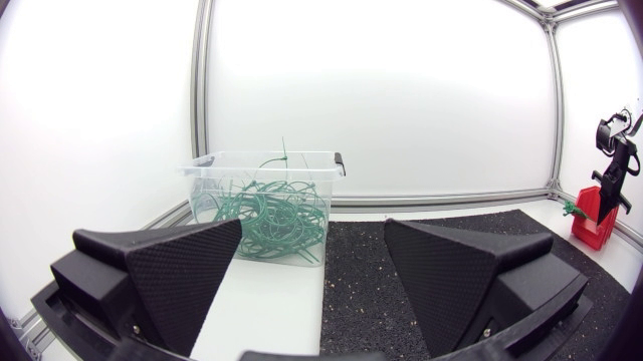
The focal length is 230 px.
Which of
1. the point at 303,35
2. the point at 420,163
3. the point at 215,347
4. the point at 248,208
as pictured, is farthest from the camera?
the point at 420,163

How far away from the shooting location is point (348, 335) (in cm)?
20.4

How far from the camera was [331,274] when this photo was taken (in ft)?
1.067

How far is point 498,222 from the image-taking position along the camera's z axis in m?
0.429

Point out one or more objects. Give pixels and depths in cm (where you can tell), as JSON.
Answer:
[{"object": "red box", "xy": [594, 225]}, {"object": "bin", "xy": [201, 172], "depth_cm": 33.3}]

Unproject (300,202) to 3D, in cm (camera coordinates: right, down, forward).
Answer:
(-1.7, 5.6, 33.0)

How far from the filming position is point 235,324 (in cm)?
22.5

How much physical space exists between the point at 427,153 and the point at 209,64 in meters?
0.693

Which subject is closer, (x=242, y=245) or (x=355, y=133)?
(x=242, y=245)

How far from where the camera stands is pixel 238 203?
0.342 metres

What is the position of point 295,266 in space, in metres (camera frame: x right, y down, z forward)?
(-0.028, 0.178, 0.367)

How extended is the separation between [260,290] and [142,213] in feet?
1.038

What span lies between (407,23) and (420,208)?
53.3 cm

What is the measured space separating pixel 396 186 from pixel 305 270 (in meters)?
0.385

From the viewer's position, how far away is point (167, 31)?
413mm

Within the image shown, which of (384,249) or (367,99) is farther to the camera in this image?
(367,99)

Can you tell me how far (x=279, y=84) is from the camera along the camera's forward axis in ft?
1.932

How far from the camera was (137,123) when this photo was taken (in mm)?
371
